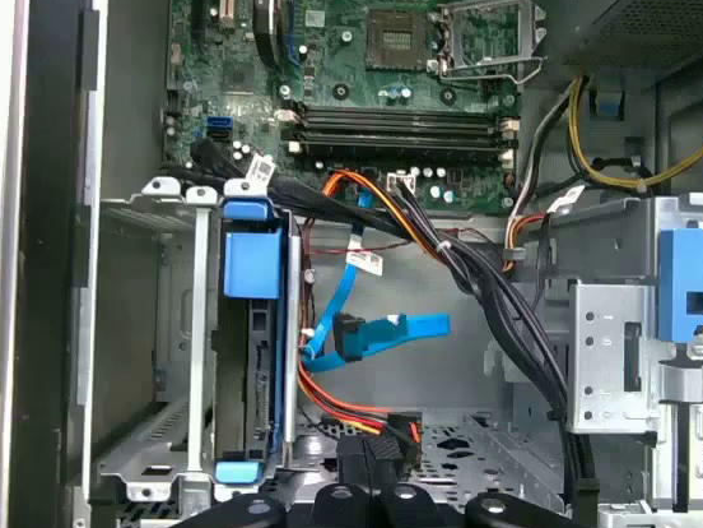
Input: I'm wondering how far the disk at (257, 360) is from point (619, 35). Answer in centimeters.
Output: roughly 26.5 cm
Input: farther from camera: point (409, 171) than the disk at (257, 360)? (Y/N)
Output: Y
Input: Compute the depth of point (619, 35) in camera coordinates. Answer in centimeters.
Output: roughly 28.6 cm
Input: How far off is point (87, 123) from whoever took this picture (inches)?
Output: roughly 7.4 in
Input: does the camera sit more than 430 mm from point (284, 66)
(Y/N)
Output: N
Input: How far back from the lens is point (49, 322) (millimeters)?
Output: roughly 180 mm
